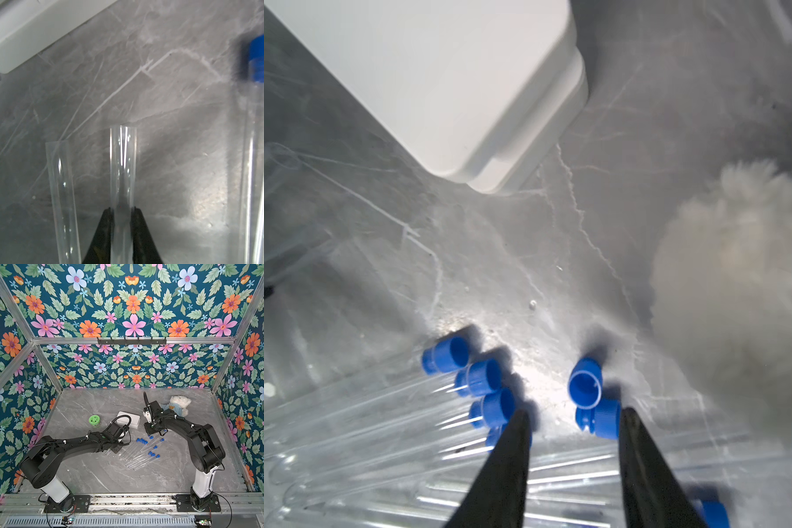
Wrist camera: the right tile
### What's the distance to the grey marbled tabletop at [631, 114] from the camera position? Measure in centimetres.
12.7 cm

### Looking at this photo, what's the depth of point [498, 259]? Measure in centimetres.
15.3 cm

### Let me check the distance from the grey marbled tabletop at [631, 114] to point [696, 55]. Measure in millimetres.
34 mm

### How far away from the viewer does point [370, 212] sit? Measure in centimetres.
17.2 cm

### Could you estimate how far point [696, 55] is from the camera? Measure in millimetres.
117 mm

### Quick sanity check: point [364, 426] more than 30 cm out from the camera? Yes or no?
No

